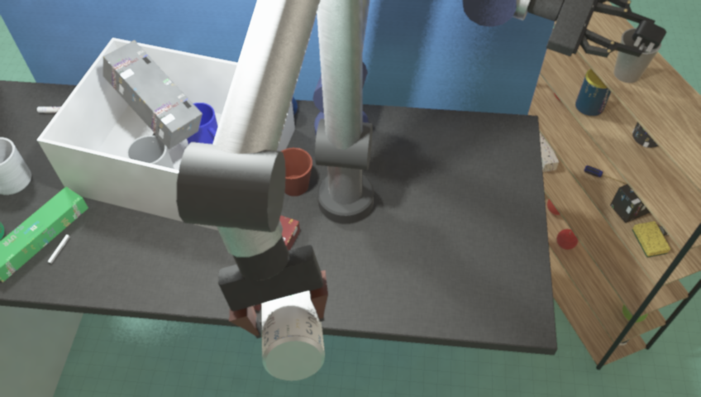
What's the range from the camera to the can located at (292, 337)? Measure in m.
0.79 meters
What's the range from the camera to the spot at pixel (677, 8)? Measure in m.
3.06 meters
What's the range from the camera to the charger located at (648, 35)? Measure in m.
1.12 meters
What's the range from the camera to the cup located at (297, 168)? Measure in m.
1.43 meters
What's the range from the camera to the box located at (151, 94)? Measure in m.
1.32 meters
